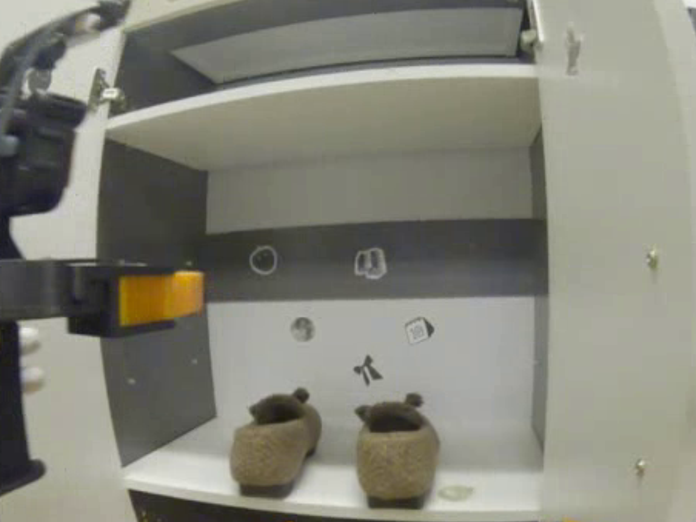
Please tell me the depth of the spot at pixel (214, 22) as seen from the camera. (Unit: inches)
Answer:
~21.8 inches
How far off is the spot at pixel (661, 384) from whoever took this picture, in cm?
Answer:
~15.4 centimeters
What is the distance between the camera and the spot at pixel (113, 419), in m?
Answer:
~0.494 meters
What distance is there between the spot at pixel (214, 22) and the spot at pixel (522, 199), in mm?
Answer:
~501 millimeters
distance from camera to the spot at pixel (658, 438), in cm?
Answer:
~14.8 centimeters
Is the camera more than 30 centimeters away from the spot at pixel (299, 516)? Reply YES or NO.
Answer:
YES
